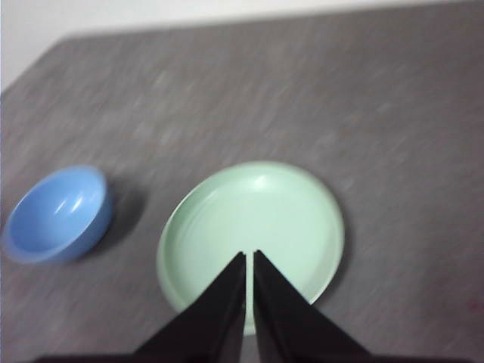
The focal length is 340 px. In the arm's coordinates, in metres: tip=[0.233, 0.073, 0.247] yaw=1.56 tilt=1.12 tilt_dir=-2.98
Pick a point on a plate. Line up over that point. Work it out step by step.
Plate: at (254, 227)
Where the gripper would land: below the image
Error right in the image ≈ -0.063 m
Error up in the image ≈ 0.162 m
Image right, in the arm's axes = (cos(yaw), sin(yaw)) = (cos(1.56), sin(1.56)) = (0.011, 1.000)
Image up, in the arm's axes = (-sin(yaw), cos(yaw)) = (-1.000, 0.011)
Move = error right · image right + error up · image up = -0.063 · (0.011, 1.000) + 0.162 · (-1.000, 0.011) = (-0.163, -0.061) m
New position = tip + move = (0.233, 0.073) + (-0.163, -0.061) = (0.070, 0.012) m
Distance to move = √((-0.163)² + (-0.061)²) = 0.174 m
Lined up before moving (within 0.02 m)? 0.174 ≥ 0.02, so no
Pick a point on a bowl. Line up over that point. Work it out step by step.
Bowl: at (57, 212)
Where the gripper would land: below the image
Error right in the image ≈ -0.336 m
Error up in the image ≈ 0.217 m
Image right, in the arm's axes = (cos(yaw), sin(yaw)) = (cos(1.56), sin(1.56)) = (0.011, 1.000)
Image up, in the arm's axes = (-sin(yaw), cos(yaw)) = (-1.000, 0.011)
Move = error right · image right + error up · image up = -0.336 · (0.011, 1.000) + 0.217 · (-1.000, 0.011) = (-0.221, -0.334) m
New position = tip + move = (0.233, 0.073) + (-0.221, -0.334) = (0.012, -0.261) m
Distance to move = √((-0.221)² + (-0.334)²) = 0.400 m
Lined up before moving (within 0.02 m)? 0.400 ≥ 0.02, so no
